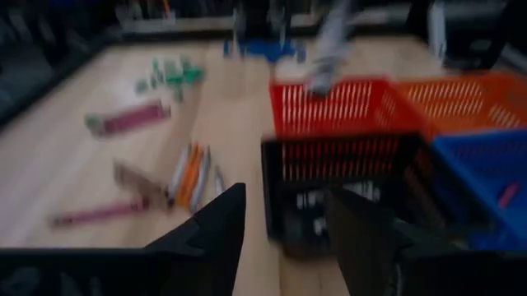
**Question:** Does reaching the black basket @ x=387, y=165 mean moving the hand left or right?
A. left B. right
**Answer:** B

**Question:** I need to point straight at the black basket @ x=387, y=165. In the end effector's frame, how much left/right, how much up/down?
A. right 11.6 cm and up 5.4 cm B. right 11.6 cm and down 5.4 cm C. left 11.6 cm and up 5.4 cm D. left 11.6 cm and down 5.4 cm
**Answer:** B

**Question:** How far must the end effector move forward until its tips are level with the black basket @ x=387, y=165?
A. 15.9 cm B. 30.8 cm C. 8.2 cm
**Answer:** A

